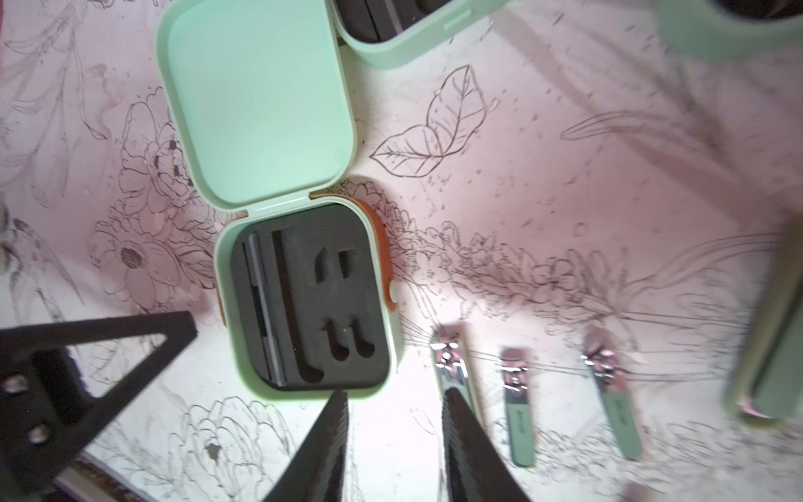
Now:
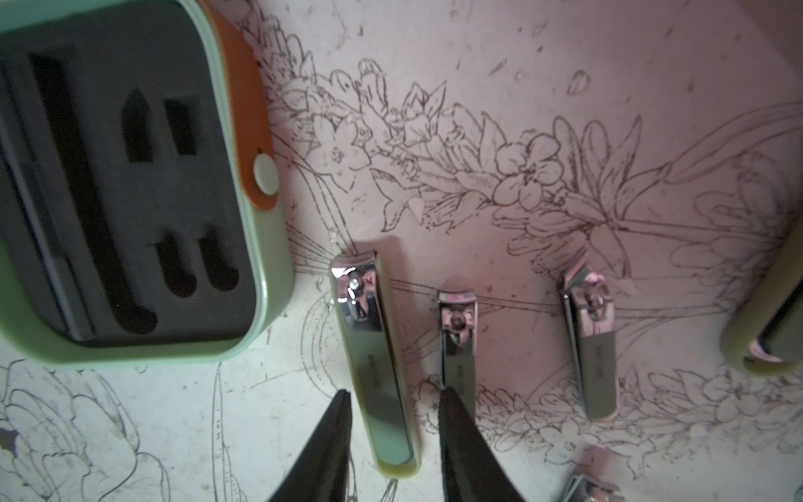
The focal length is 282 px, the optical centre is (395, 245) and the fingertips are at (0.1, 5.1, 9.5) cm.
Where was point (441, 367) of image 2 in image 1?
[506, 412]
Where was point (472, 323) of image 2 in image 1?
[525, 382]
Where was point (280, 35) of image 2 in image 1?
[396, 210]
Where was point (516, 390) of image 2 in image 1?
[564, 432]
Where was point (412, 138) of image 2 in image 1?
[476, 263]
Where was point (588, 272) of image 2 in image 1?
[603, 348]
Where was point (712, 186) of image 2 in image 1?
[687, 290]
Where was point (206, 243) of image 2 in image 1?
[354, 328]
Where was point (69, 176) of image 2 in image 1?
[283, 292]
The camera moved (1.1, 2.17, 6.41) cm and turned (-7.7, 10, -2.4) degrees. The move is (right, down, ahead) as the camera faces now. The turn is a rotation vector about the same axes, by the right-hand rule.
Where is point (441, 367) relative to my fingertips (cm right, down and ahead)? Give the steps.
Same point in image 1: (506, 412)
Lens distortion: small
Without the rotation = (506, 412) rotated by (7.7, -10, 2.4) degrees = (442, 361)
Disparity in y = 361 − 367 = -6 px, too small to triangulate
Depth by eye ≈ 9.5 cm
Right of the camera ≈ 1.6 cm
Down from the camera ≈ 3.8 cm
Offset = (right, down, depth) − fingertips = (1.6, 3.8, 9.5) − (0.1, 5.1, 9.5) = (1.5, -1.3, 0.0) cm
Is that point where the fingertips would close? maybe
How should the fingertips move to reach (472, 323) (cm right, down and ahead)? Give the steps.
Same point in image 1: (525, 382)
Lens distortion: small, but non-square pixels can throw off triangulation
Depth by eye ≈ 8.9 cm
Right of the camera ≈ 2.4 cm
Down from the camera ≈ 2.3 cm
Offset = (right, down, depth) − fingertips = (2.4, 2.3, 8.9) − (0.1, 5.1, 9.5) = (2.3, -2.8, -0.6) cm
Is that point where the fingertips would close? no
